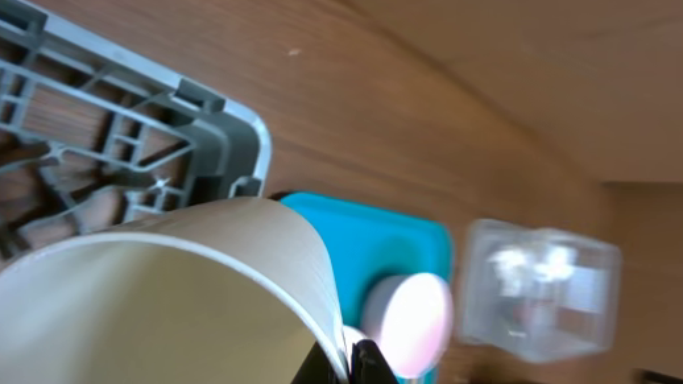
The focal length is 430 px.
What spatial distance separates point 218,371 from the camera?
128 mm

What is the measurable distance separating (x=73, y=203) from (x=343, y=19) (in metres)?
0.317

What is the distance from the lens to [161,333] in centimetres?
12.6

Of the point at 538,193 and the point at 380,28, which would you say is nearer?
the point at 380,28

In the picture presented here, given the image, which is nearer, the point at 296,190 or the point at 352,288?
the point at 296,190

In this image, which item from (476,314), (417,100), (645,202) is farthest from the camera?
(645,202)

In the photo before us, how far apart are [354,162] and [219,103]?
0.747 feet

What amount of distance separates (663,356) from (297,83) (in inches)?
39.42

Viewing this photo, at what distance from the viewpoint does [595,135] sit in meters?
0.707

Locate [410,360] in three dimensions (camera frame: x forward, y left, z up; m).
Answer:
(0.486, -0.080, -0.194)

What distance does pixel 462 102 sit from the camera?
609mm

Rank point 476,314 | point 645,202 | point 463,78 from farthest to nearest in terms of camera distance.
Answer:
point 645,202
point 476,314
point 463,78

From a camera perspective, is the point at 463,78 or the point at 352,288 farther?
the point at 463,78

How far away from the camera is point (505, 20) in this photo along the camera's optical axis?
0.439 m

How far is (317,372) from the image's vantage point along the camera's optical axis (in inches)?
2.91

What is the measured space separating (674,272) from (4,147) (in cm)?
116.6

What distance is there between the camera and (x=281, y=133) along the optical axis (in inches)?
16.33

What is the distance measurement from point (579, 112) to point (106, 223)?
626mm

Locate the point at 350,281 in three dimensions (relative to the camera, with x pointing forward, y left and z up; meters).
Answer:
(0.474, -0.010, -0.100)

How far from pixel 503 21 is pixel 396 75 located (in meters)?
0.131

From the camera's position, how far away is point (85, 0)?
306 millimetres

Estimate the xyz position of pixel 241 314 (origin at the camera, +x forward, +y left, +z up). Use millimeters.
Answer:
(135, 32, -39)

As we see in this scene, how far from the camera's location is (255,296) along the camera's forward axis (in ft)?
0.443
